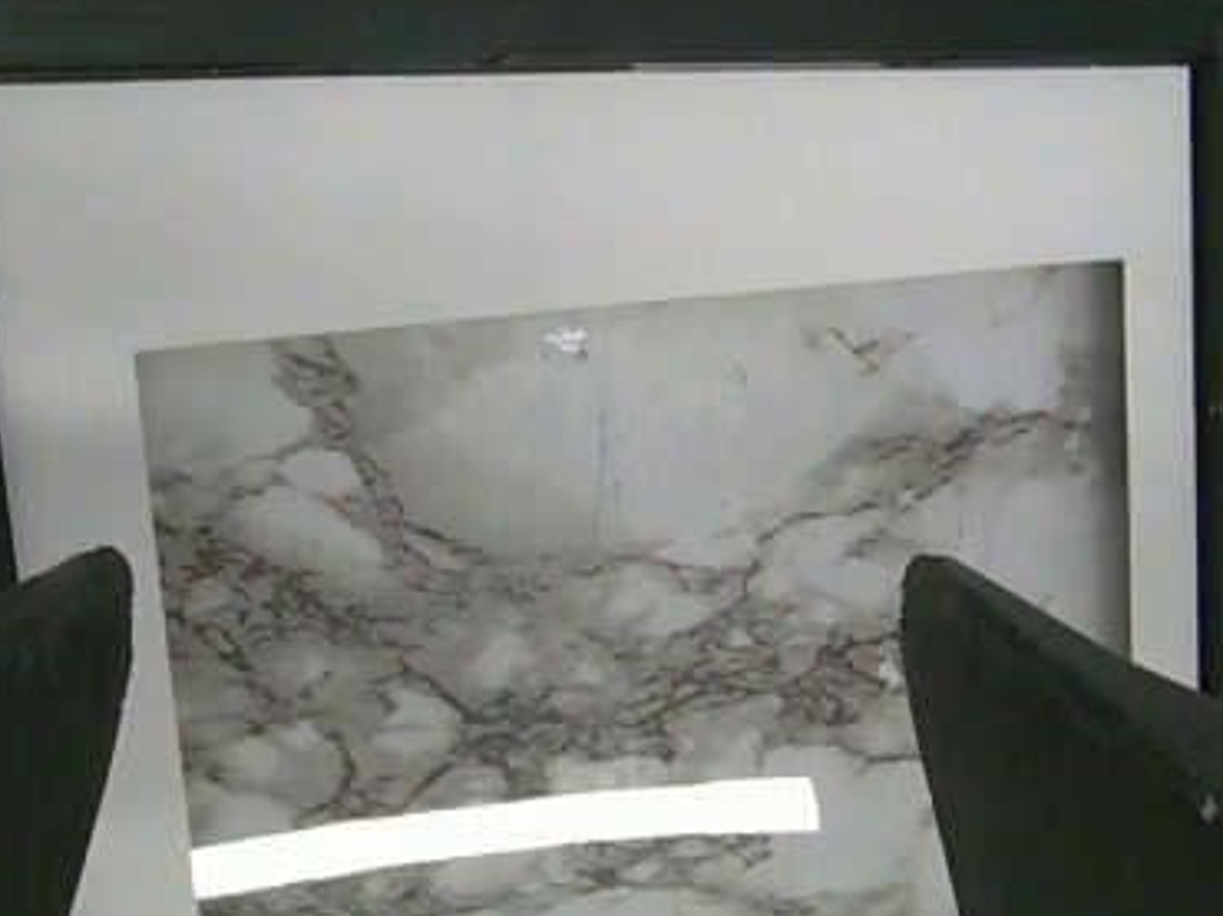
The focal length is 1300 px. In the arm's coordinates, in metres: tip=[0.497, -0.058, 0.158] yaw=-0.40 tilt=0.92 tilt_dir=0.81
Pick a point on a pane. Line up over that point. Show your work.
Pane: pixel (550, 553)
Spot straight below the gripper: (264, 488)
Gap right in the picture: about 0.066 m
Gap up in the picture: about -0.018 m
Picture right, in the arm's axes = (cos(yaw), sin(yaw)) = (cos(-0.40), sin(-0.40)) = (0.921, -0.389)
Picture up, in the arm's axes = (-sin(yaw), cos(yaw)) = (0.389, 0.921)
Move = gap right * picture right + gap up * picture up = 0.066 * (0.921, -0.389) + (-0.018) * (0.389, 0.921) = (0.054, -0.042) m
Target = tip + move = (0.497, -0.058) + (0.054, -0.042) = (0.551, -0.100) m
Length of the move = sqrt(0.054^2 + (-0.042)^2) = 0.068 m
Lined up already (within 0.02 m)? 0.068 >= 0.02, so no
